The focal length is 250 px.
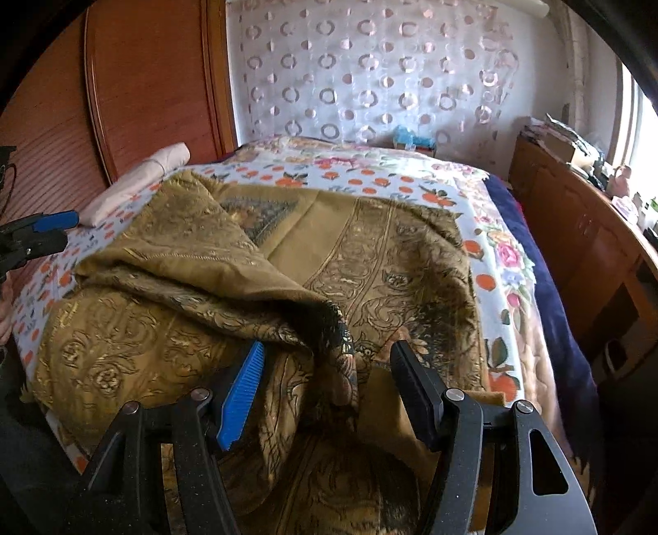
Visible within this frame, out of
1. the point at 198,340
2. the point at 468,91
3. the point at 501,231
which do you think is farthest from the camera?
the point at 468,91

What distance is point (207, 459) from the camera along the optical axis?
1.79 inches

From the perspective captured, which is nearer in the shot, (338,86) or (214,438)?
(214,438)

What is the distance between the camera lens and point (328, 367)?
103 mm

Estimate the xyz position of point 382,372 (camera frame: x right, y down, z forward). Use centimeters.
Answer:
(2.3, 4.0, 10.4)

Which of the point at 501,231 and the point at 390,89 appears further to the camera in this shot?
the point at 390,89

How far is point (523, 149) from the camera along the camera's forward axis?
129.9 centimetres

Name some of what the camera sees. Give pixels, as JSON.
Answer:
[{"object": "wooden wardrobe", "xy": [144, 82]}]

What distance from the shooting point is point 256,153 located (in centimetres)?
117.2

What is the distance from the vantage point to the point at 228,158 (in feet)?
3.77

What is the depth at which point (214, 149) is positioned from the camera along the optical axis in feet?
3.72

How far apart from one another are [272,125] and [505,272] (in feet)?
6.74

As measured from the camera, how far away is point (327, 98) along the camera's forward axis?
63.15 inches

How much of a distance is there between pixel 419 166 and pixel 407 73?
970 millimetres

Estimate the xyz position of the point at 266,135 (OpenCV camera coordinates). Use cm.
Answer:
(-55.8, -124.9, 193.6)

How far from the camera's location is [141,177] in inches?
13.40

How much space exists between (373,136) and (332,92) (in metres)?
0.47

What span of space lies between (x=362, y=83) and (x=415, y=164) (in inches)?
38.08
